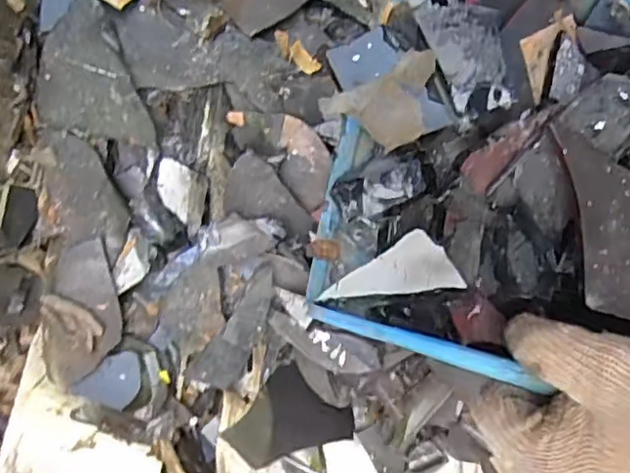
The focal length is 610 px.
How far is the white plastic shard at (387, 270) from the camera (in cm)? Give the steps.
Endpoints: (317, 297), (466, 283)
True size ≈ 7.5 cm
Size in pixels = sqrt((466 - 317)^2 + (297 - 283)^2) = 150 px
Distance from the camera = focal length * true size / size in pixels = 610 * 7.5 / 150 = 30.5 cm
